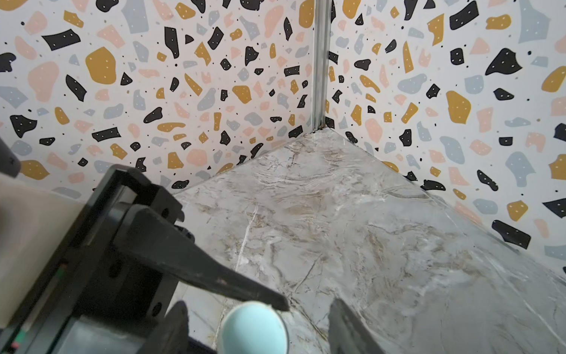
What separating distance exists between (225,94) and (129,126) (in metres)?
0.244

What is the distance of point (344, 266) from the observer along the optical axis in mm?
479

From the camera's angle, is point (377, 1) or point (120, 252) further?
point (377, 1)

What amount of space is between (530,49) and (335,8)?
1.322 feet

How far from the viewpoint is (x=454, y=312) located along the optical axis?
0.424m

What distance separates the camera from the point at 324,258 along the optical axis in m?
0.492

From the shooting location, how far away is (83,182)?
55.3cm

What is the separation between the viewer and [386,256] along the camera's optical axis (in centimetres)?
49.2

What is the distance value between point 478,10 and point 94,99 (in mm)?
718

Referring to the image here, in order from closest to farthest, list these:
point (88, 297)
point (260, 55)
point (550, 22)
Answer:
1. point (88, 297)
2. point (550, 22)
3. point (260, 55)

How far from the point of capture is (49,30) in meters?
0.404

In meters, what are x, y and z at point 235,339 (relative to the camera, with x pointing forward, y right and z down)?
(0.084, -0.016, 0.051)

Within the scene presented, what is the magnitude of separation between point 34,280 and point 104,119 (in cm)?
53.7

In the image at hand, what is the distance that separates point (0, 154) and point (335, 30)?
28.18 inches

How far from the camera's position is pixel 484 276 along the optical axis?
46.5 centimetres

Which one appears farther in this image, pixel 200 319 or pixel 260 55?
pixel 260 55

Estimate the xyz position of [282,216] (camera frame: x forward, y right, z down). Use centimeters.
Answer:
(56.8, -0.4, 8.1)

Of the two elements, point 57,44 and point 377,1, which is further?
point 377,1

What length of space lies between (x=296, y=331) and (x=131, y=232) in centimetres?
36.8

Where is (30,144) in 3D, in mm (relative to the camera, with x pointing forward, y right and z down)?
(464, -515, -62)

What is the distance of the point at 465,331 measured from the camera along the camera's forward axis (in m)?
0.405

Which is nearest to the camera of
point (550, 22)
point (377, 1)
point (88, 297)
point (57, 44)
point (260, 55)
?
point (88, 297)

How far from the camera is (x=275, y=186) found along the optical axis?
2.083 feet
